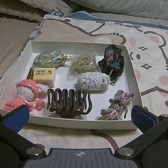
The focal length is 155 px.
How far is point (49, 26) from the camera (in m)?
0.60
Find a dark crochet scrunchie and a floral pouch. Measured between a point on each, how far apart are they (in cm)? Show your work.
Dark crochet scrunchie: at (112, 61), depth: about 41.6 cm
Floral pouch: at (49, 59), depth: about 43.5 cm
Gap in the image plane: about 17.5 cm
Depth gap = 43.5 - 41.6 = 1.9 cm
Total distance = sqrt(gap in the image plane^2 + depth gap^2) = sqrt(17.5^2 + 1.9^2) = 17.6 cm
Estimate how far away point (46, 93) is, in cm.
37.9
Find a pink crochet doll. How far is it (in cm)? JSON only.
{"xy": [24, 93], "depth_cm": 33.6}
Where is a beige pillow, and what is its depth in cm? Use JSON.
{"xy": [18, 2], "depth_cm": 70.0}
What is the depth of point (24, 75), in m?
0.43
